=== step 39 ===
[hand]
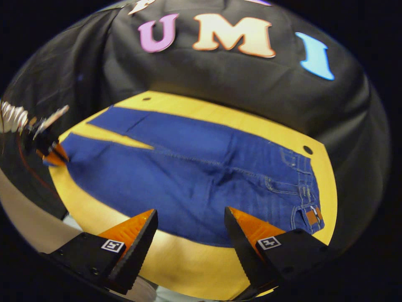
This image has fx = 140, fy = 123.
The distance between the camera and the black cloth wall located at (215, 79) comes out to 491 millimetres.
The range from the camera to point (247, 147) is 370 millimetres.
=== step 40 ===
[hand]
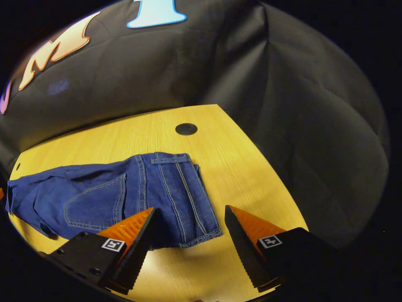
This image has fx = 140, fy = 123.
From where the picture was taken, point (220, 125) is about 319 millimetres away.
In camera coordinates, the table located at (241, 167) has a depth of 223 millimetres.
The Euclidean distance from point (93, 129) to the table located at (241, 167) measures 428 millimetres.
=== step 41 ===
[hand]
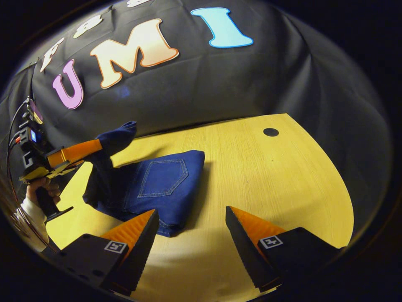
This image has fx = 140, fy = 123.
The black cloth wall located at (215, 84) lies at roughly 438 millimetres from the camera.
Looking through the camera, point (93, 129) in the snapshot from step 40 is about 314 millimetres away.
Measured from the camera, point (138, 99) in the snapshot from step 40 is 321 millimetres away.
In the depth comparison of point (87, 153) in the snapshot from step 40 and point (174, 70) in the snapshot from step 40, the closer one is point (87, 153) in the snapshot from step 40.
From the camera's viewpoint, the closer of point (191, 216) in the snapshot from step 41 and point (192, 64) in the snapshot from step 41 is point (191, 216) in the snapshot from step 41.
